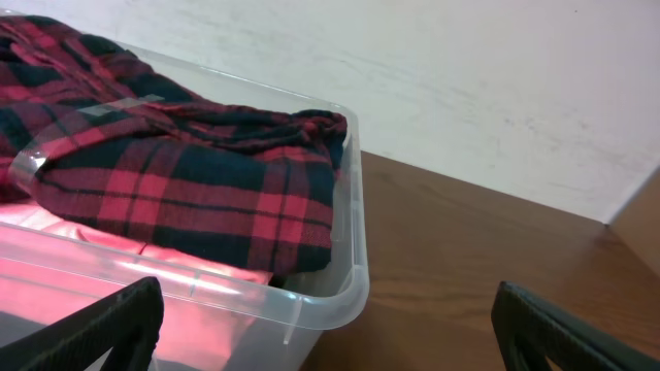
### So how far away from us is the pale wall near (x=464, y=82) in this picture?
roughly 21.8 inches

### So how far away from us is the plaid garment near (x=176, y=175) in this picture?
roughly 7.3 inches

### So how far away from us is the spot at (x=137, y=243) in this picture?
roughly 7.3 inches

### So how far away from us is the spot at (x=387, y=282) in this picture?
roughly 13.9 inches

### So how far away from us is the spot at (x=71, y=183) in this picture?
roughly 6.8 inches

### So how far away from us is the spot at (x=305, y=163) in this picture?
roughly 9.2 inches

